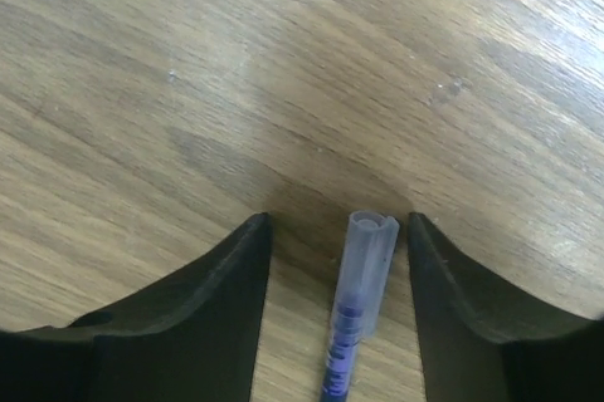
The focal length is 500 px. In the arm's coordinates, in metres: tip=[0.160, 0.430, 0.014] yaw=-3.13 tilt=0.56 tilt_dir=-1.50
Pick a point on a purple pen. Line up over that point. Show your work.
Purple pen: pixel (373, 234)
Going straight down, the gripper lands at: (338, 223)
Offset right in the picture: about 0.011 m
Offset up in the picture: about 0.000 m
Picture right, in the arm's axes = (cos(yaw), sin(yaw)) = (cos(-3.13), sin(-3.13)) = (-1.000, -0.012)
Picture up, in the arm's axes = (-sin(yaw), cos(yaw)) = (0.012, -1.000)
Move = offset right * picture right + offset up * picture up = 0.011 * (-1.000, -0.012) + 0.000 * (0.012, -1.000) = (-0.011, 0.000) m
New position = tip + move = (0.160, 0.430) + (-0.011, 0.000) = (0.149, 0.430) m
Length of the move = sqrt((-0.011)^2 + 0.000^2) = 0.011 m
Lined up to begin with (within 0.02 m)? 0.011 < 0.02, so yes
